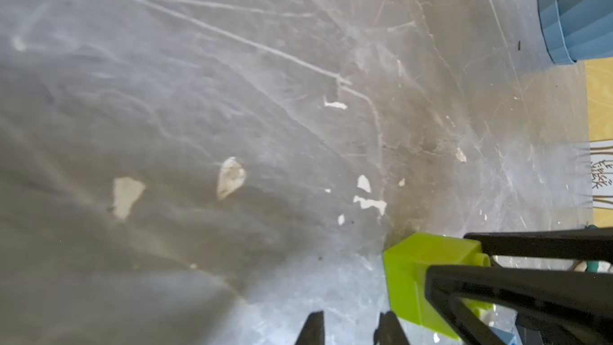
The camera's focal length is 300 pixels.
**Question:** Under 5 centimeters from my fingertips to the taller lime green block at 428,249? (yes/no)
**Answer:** no

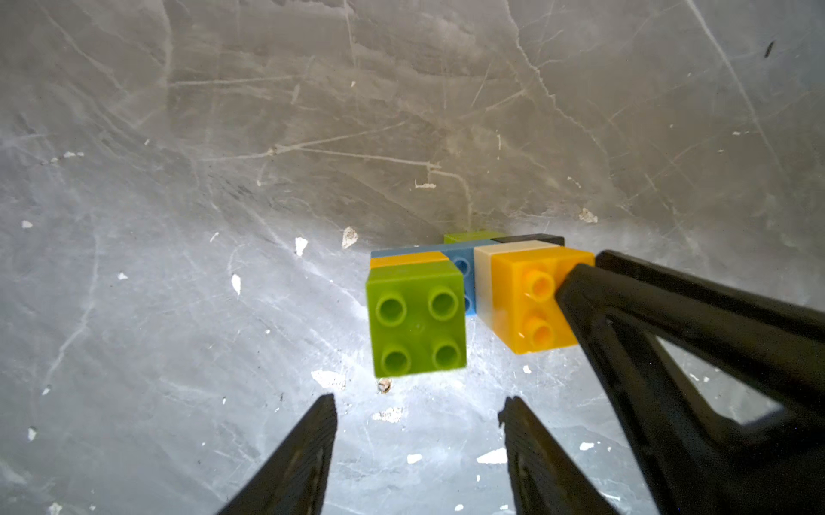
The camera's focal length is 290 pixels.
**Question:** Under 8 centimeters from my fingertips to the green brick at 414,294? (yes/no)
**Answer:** yes

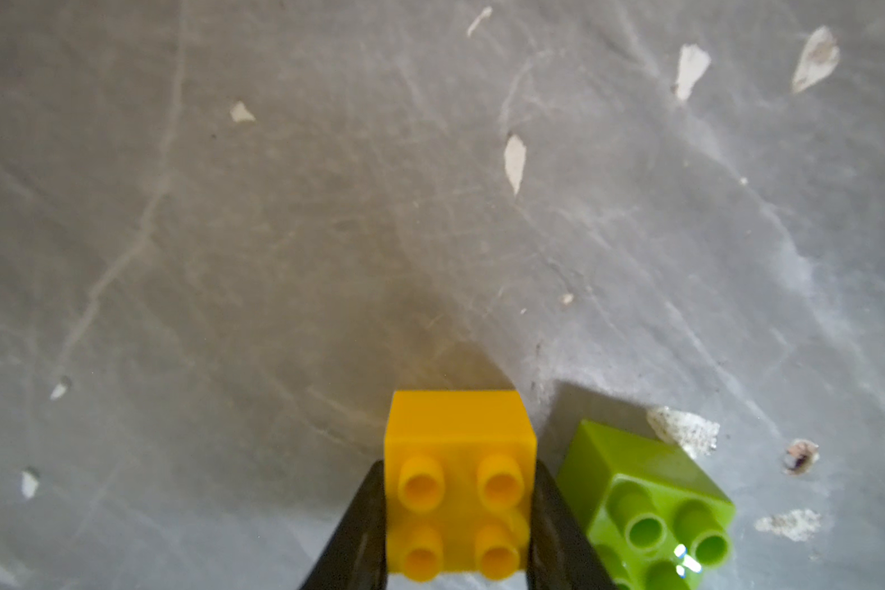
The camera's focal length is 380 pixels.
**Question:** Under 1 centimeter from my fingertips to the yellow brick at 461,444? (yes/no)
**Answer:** no

